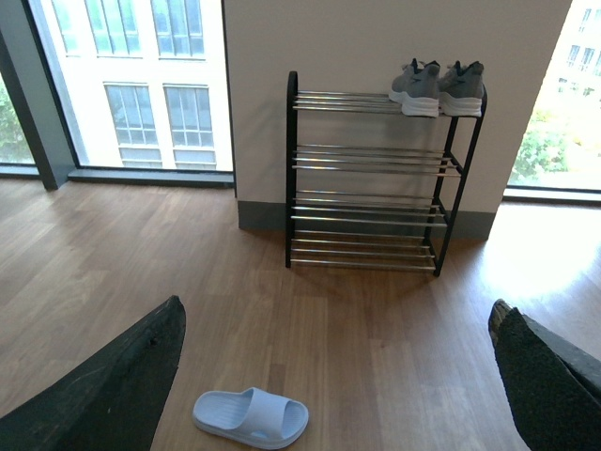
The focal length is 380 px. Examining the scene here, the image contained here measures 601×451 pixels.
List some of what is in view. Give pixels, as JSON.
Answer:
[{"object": "shoe rack", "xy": [291, 168]}]

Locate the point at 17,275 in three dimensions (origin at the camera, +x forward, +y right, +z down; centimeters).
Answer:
(107.7, -82.0, 13.1)

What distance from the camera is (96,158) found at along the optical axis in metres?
1.832

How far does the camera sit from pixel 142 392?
7.9cm

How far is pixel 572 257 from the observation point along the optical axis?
1.149 m

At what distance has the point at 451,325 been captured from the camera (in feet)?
2.987

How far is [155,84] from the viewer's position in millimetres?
1688

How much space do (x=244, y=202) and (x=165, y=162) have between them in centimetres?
82.2

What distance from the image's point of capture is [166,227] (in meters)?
1.299

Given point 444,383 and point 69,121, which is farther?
point 69,121

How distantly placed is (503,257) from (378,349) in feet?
1.850

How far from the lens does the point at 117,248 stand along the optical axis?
1.193 metres

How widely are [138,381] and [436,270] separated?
42.19 inches

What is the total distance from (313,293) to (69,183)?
1.267m

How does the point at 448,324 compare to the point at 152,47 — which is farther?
the point at 152,47

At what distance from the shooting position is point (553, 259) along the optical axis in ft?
3.735

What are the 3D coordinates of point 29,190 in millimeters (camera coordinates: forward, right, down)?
(1558, -1135, -170)

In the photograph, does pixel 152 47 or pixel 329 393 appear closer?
pixel 329 393
